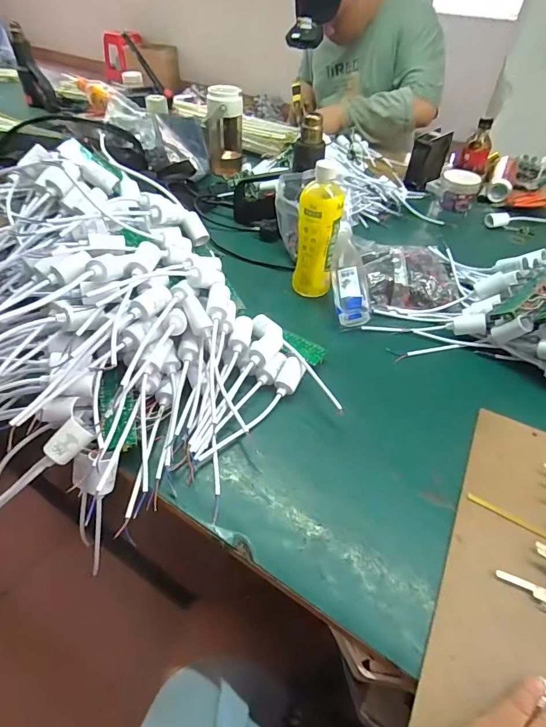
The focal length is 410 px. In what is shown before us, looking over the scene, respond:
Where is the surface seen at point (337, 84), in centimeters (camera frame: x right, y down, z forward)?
(19.6, -84.9, 124.5)

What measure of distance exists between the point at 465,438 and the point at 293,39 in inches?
43.20

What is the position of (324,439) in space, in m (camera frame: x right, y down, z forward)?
(0.062, 0.092, 0.498)

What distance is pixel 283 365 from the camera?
21.41 inches

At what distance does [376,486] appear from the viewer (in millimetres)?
449

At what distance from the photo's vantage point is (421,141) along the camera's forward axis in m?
0.948

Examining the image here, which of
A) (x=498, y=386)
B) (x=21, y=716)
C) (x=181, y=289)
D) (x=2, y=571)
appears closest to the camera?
(x=181, y=289)

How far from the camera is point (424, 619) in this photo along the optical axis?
354 mm

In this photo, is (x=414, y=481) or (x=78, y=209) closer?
(x=414, y=481)

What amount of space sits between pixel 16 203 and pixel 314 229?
43.3 cm

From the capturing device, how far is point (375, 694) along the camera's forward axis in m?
0.381

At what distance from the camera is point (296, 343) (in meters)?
0.583

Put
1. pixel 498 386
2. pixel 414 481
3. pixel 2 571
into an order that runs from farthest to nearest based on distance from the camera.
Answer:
pixel 2 571 > pixel 498 386 > pixel 414 481

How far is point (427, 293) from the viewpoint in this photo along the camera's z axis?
2.184 feet

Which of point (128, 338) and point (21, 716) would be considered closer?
point (128, 338)

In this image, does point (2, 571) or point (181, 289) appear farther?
point (2, 571)

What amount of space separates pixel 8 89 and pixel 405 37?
4.401ft

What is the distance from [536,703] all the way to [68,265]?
595 millimetres

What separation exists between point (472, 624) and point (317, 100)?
146.8 cm

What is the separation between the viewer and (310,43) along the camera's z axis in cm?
103.5

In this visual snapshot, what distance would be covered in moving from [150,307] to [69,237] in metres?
0.153

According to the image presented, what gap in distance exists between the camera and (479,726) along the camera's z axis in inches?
11.50

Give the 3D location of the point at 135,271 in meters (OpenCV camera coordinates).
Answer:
(-0.167, -0.112, 0.499)
